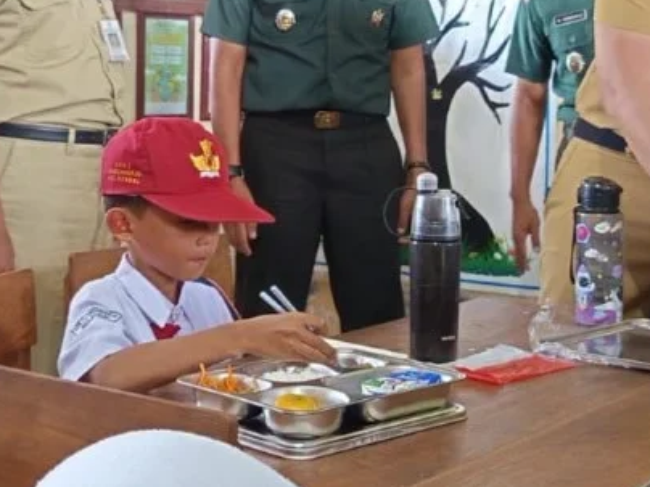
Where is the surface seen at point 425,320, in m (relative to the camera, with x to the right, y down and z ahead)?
(0.13, 0.10, 1.65)

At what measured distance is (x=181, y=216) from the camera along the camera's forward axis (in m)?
1.68

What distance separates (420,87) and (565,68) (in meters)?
0.38

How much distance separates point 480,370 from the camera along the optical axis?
5.28ft

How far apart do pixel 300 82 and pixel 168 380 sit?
1.52 m

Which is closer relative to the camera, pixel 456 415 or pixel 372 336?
pixel 456 415

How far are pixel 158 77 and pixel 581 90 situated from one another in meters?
1.87

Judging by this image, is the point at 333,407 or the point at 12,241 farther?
the point at 12,241

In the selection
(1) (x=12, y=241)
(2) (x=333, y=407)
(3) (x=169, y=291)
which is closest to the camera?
(2) (x=333, y=407)

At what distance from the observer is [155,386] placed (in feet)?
4.79

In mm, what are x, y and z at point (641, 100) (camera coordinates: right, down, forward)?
(459, -208, 1892)

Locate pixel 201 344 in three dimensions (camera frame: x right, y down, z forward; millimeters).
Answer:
(-136, 111, 1453)

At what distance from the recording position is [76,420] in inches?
45.9

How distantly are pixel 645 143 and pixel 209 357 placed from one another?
755mm

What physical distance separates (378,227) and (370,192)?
8 centimetres

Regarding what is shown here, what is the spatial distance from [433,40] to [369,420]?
2.73 metres

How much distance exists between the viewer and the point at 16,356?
1.85 meters

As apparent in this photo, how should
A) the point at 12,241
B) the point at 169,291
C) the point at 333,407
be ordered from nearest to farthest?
the point at 333,407
the point at 169,291
the point at 12,241

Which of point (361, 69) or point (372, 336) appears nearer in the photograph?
point (372, 336)

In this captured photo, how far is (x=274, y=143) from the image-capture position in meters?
2.90

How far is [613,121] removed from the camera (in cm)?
202

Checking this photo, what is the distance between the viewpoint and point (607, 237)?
1.91 metres

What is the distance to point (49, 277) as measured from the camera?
2660 millimetres
